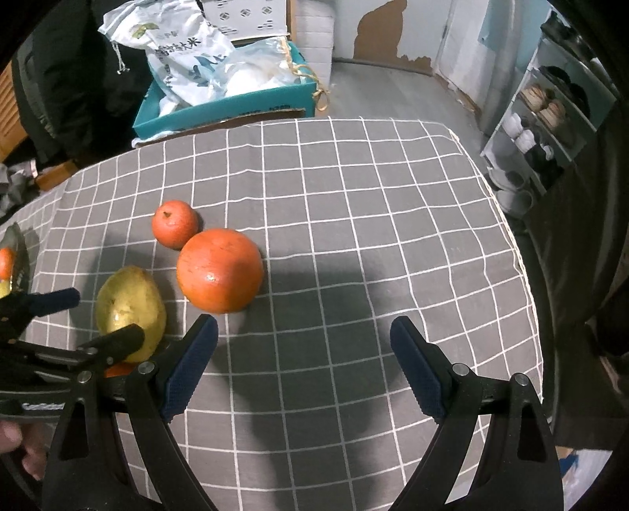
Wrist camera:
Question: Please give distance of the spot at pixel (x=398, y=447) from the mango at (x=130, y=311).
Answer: about 22.4 centimetres

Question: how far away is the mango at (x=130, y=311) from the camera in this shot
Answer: about 13.7 centimetres

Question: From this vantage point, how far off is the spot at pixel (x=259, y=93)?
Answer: about 33.9 centimetres

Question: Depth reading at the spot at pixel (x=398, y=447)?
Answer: about 13.1 centimetres

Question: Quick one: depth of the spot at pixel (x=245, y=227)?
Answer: about 22.3 centimetres

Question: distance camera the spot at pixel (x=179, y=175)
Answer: about 23.8 centimetres

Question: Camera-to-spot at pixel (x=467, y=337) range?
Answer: about 16.5 centimetres

